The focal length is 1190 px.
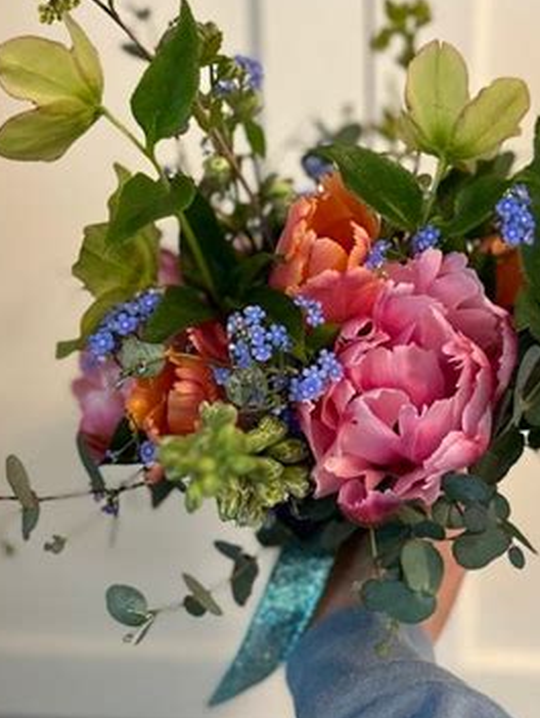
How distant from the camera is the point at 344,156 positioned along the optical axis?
520mm

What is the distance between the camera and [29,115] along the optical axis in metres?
0.52

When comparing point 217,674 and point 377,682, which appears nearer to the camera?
point 377,682

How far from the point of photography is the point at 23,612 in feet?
3.61

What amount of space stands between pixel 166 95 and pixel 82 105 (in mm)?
47

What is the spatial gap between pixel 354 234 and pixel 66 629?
68 centimetres

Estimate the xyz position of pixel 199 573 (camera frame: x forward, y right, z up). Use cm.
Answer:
(102, -6, -18)

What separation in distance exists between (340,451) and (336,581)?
15cm

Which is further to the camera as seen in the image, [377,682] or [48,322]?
[48,322]

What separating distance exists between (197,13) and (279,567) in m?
0.45

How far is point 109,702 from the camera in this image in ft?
3.68

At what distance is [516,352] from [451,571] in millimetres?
187

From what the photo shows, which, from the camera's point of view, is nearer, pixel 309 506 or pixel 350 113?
pixel 309 506

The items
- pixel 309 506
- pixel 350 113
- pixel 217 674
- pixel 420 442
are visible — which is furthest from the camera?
pixel 217 674

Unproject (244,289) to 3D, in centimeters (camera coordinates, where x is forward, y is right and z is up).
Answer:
(57, -1, 3)

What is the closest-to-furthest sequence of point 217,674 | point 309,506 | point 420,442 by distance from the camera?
point 420,442, point 309,506, point 217,674

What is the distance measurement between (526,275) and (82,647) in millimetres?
706

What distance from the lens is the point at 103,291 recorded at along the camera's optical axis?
0.58 meters

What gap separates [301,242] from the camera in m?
0.53

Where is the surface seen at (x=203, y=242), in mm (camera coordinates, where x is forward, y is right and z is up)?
(593, -33, 58)

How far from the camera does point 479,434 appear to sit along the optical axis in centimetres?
50

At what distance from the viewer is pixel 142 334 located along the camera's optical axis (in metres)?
0.54

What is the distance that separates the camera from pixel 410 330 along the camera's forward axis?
505 millimetres
